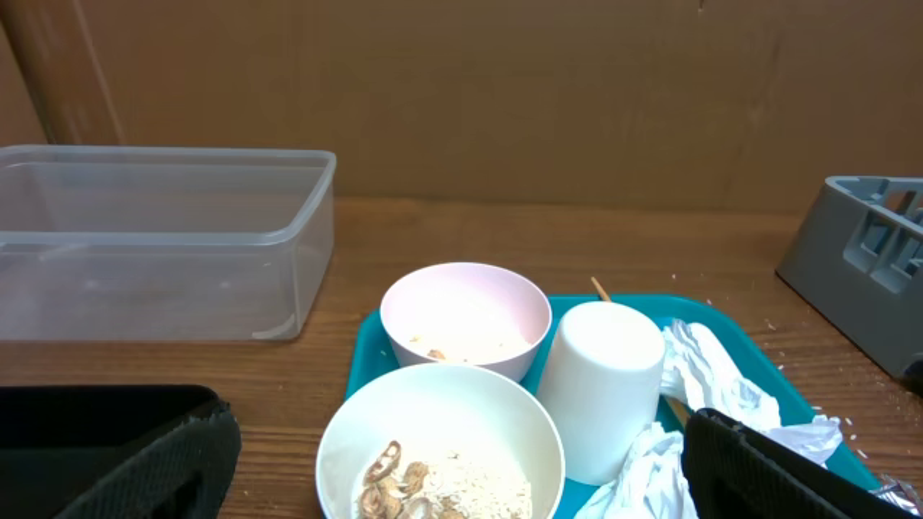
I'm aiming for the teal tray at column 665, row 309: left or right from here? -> Going by the photo, right.
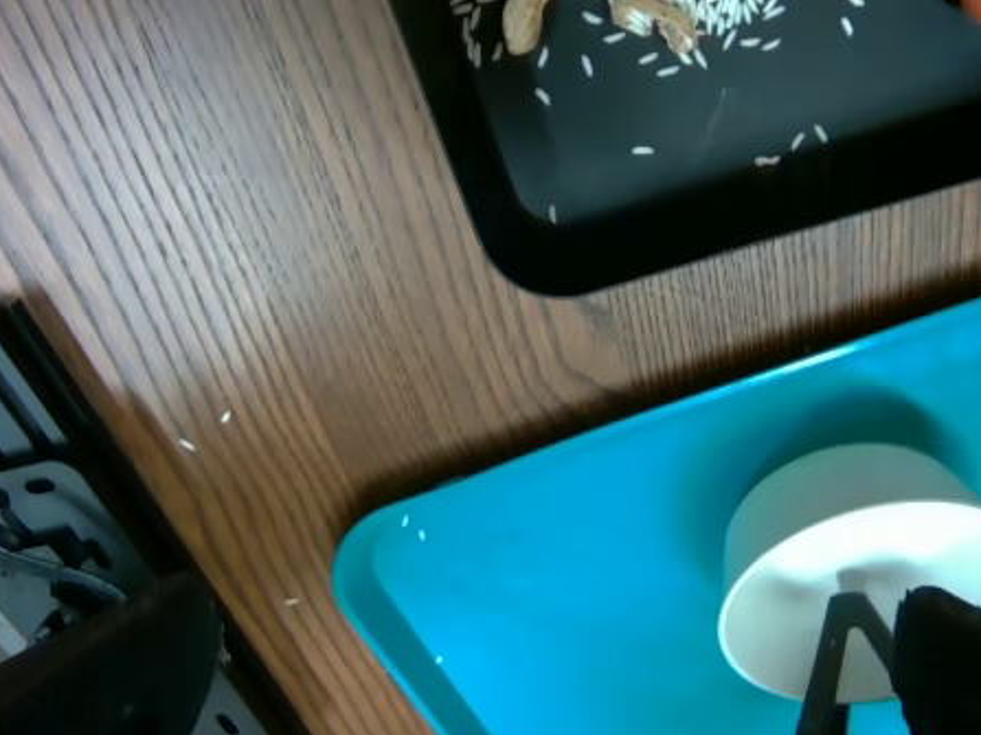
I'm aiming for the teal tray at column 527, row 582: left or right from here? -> Going by the photo, left.
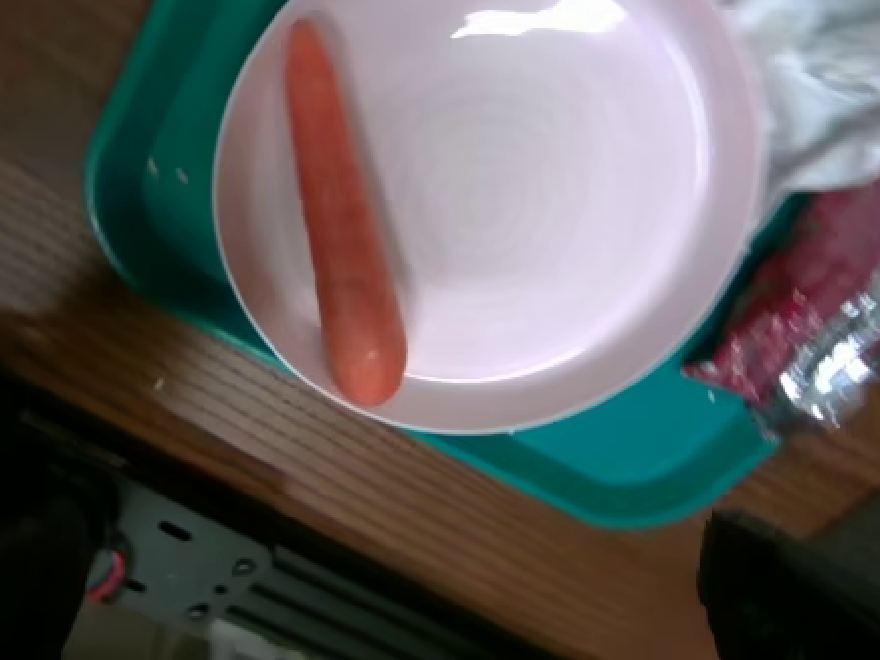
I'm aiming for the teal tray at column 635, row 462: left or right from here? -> Going by the photo, right.
